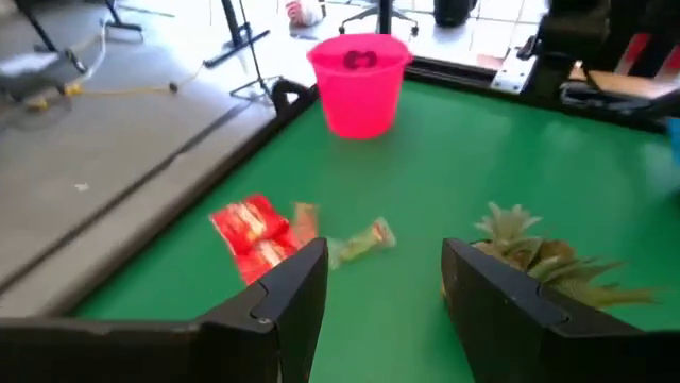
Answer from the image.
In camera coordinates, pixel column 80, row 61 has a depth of 113 in.
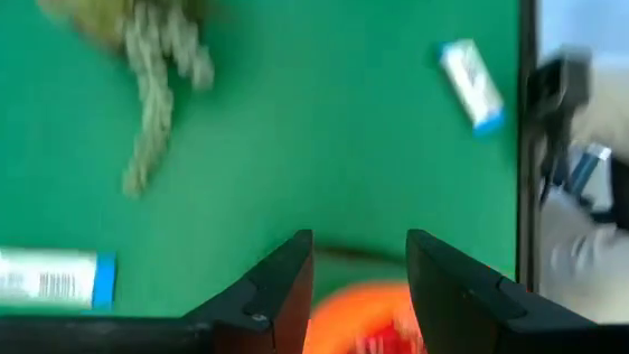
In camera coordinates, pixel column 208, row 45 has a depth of 13 in.
